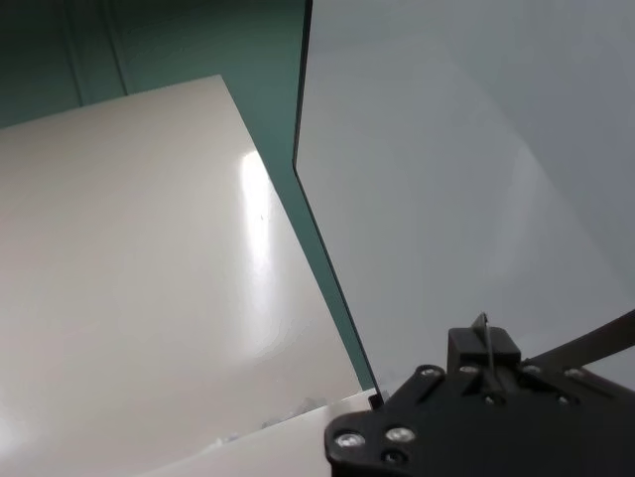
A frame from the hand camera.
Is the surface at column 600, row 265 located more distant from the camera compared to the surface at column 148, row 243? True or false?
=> False.
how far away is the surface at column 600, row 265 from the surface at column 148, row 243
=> Approximately 1.40 m.
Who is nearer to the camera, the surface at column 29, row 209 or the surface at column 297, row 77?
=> The surface at column 29, row 209.
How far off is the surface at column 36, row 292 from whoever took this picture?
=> Approximately 1.49 m.
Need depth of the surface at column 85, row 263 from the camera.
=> Approximately 1.55 m.
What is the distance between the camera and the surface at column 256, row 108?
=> Approximately 2.04 m.
